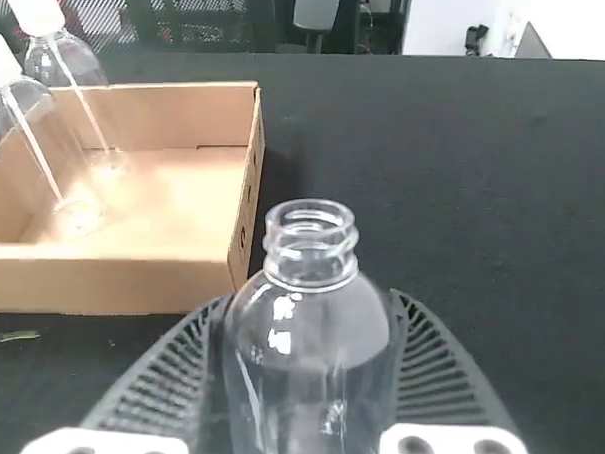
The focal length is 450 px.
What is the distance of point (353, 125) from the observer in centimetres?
33.1

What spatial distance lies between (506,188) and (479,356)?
117 mm

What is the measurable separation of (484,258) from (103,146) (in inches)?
10.02

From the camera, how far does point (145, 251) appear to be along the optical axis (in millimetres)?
206

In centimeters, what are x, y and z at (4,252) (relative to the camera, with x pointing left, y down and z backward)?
(13.4, 1.1, -20.5)

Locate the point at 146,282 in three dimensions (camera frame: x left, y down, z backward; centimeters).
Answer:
(7.6, 2.7, -22.0)

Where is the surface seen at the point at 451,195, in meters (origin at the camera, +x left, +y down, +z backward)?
(-0.093, -0.020, -0.284)

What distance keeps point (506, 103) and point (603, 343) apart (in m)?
0.188

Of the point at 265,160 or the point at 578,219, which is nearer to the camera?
the point at 578,219

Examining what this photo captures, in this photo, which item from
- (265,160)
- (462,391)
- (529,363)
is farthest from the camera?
(265,160)

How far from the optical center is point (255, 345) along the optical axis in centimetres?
10.2

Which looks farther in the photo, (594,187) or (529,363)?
(594,187)

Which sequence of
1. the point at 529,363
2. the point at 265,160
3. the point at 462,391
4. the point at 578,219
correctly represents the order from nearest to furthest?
1. the point at 462,391
2. the point at 529,363
3. the point at 578,219
4. the point at 265,160

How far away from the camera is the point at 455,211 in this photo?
0.276 meters

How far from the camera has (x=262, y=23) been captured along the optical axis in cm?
62.8

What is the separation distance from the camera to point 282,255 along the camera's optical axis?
0.333ft

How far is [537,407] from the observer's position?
205mm

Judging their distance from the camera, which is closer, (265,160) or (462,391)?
(462,391)

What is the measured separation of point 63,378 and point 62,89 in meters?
0.161

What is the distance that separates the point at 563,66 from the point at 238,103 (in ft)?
0.860

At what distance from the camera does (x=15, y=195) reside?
27.1 cm

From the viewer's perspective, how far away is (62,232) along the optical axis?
27.9 centimetres
